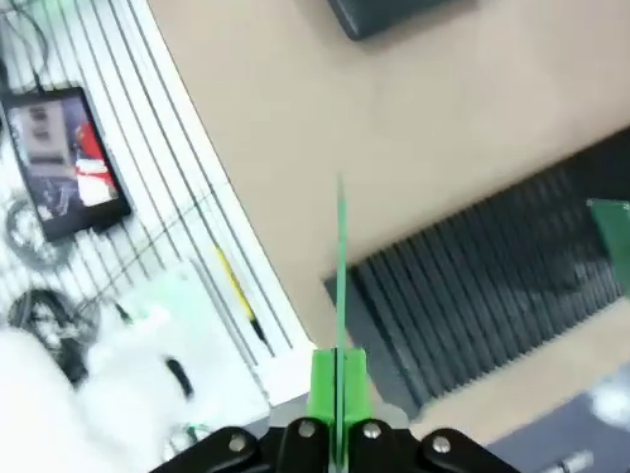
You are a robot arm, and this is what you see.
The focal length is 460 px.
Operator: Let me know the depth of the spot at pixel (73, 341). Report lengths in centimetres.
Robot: Roughly 63.4cm
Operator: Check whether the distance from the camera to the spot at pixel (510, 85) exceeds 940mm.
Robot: No
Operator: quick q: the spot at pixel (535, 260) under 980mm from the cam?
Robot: Yes
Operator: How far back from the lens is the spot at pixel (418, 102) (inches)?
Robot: Roughly 18.7in
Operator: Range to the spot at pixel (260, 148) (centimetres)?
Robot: Roughly 48.7cm
